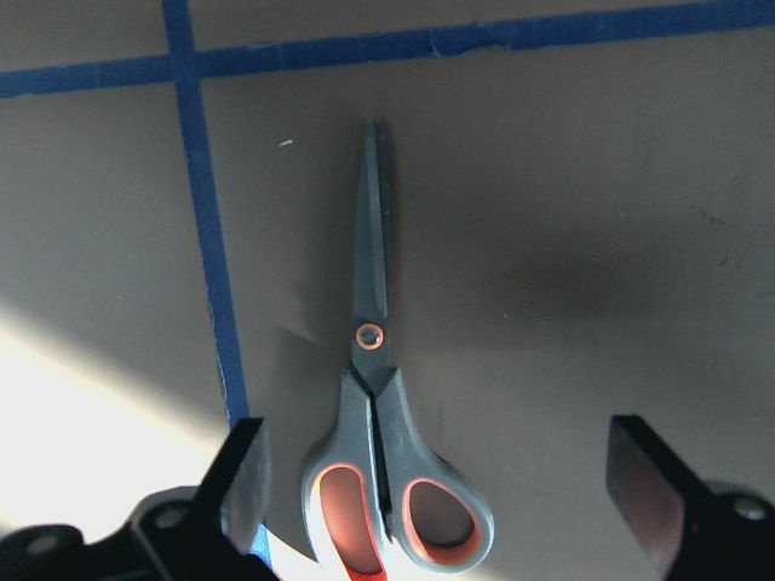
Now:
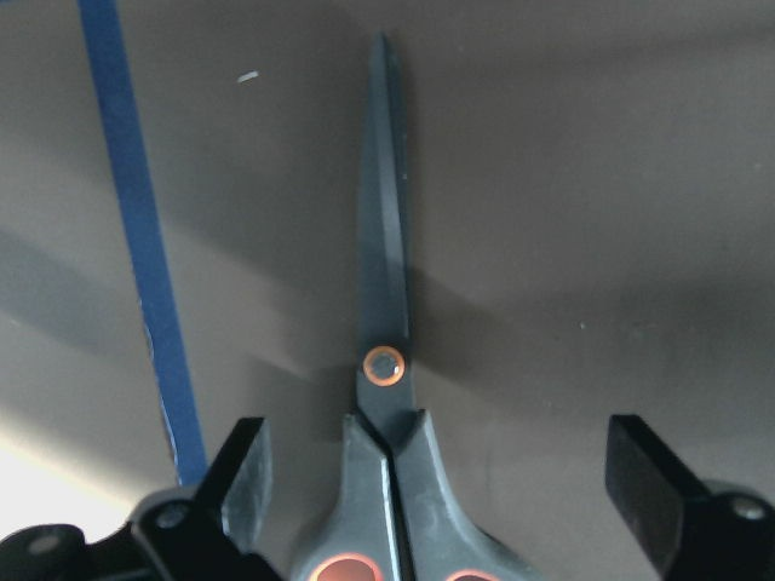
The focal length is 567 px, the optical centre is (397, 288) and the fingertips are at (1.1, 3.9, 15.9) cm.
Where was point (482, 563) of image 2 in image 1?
[433, 473]
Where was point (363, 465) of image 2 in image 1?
[354, 402]
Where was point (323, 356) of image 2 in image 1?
[329, 329]
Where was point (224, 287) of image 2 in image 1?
[264, 279]
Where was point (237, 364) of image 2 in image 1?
[271, 332]
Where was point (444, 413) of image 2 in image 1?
[411, 368]
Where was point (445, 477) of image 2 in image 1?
[409, 413]
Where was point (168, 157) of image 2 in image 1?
[231, 192]
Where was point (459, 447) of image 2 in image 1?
[421, 394]
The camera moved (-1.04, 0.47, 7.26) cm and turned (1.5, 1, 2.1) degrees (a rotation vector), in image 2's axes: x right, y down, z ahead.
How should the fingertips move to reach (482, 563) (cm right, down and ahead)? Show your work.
In image 1: (433, 473)
Lens distortion: small
Corrected for the turn = (433, 473) rotated by (-1.5, -1, -2.1) degrees = (430, 488)
Disparity in y = 488 - 563 = -75 px
Pixels from centre = 488 - 288 = 200 px
Depth = (focal length × move down - pixels from centre × move ahead) / disparity = (567 × 0.47 - 200 × 7.26) / (-75) = (266.49 - 1452) / (-75) = -1185.51 / (-75) = 15.8 cm
Right of the camera = (x - centre x) × depth / focal length = (482 - 397) × 15.8 / 567 = 2.4 cm
Down from the camera = (y - centre y) × depth / focal length = (563 - 288) × 15.8 / 567 = 7.7 cm
Offset = (right, down, depth) - fingertips = (2.4, 7.7, 15.8) - (1.1, 3.9, 15.9) = (1.3, 3.8, -0.1) cm
Would closing now pinch that exact spot? no
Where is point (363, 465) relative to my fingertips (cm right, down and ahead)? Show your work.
In image 1: (354, 402)
Lens distortion: small
Corrected for the turn = (354, 402) rotated by (-1.5, -1, -2.1) degrees = (348, 419)
Disparity in y = 419 - 465 = -46 px
Pixels from centre = 419 - 288 = 131 px
Depth = (focal length × move down - pixels from centre × move ahead) / disparity = (567 × 0.47 - 131 × 7.26) / (-46) = (266.49 - 951.06) / (-46) = -684.57 / (-46) = 14.9 cm
Right of the camera = (x - centre x) × depth / focal length = (363 - 397) × 14.9 / 567 = -0.9 cm
Down from the camera = (y - centre y) × depth / focal length = (465 - 288) × 14.9 / 567 = 4.7 cm
Offset = (right, down, depth) - fingertips = (-0.9, 4.7, 14.9) - (1.1, 3.9, 15.9) = (-2.0, 0.8, -1.0) cm
Would closing now pinch that exact spot? maybe
